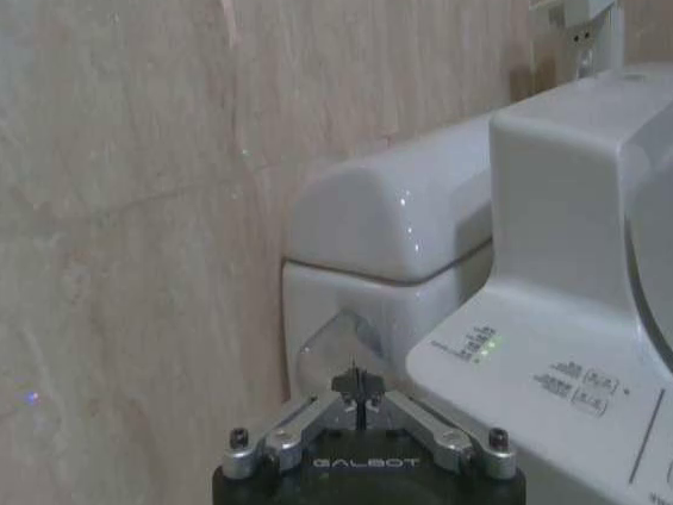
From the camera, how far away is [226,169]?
0.383 m

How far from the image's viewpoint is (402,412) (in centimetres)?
16.3

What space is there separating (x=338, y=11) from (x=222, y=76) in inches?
5.27

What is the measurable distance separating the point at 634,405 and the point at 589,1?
645 mm

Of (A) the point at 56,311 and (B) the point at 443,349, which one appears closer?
(B) the point at 443,349

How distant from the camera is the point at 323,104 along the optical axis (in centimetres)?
43.9

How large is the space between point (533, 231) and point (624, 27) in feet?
2.064

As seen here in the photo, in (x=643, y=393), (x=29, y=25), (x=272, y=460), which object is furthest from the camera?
(x=29, y=25)

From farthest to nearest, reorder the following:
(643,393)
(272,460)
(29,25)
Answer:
(29,25) → (643,393) → (272,460)

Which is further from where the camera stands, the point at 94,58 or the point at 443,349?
the point at 94,58

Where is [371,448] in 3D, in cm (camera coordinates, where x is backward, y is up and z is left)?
(-14.7, -5.6, -1.3)

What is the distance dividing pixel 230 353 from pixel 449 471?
298 millimetres

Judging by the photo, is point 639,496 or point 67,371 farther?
point 67,371

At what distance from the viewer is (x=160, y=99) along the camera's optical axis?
1.128 ft

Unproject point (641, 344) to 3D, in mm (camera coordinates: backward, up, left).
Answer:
(-204, -37, -164)

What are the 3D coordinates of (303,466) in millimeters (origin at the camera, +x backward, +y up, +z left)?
(-134, -56, 12)

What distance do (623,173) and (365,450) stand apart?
0.574 ft

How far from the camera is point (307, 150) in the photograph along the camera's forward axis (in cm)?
44.0

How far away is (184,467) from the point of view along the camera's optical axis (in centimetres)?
36.8

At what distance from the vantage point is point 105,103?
316 millimetres

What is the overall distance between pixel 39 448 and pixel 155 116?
21.6cm

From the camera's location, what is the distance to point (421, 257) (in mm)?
285

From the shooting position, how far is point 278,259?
0.420m
